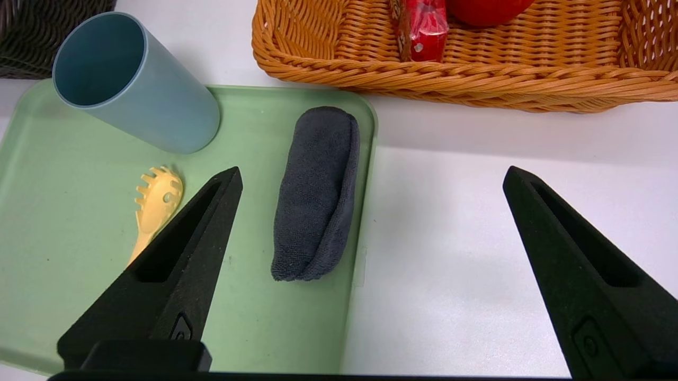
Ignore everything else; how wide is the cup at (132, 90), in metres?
Roughly 0.066 metres
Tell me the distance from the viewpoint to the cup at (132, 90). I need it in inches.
Roughly 8.4 inches
